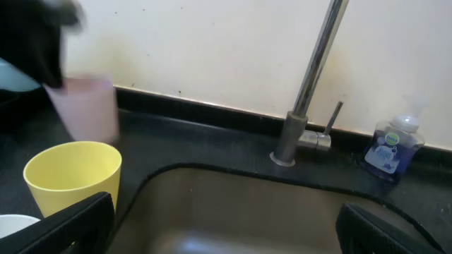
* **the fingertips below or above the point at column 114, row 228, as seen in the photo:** above
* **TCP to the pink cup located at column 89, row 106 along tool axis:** 0.22 m
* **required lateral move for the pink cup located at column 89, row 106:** left
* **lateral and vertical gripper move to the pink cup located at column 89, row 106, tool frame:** left by 0.19 m, down by 0.05 m
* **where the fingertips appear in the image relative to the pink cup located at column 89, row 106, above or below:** below
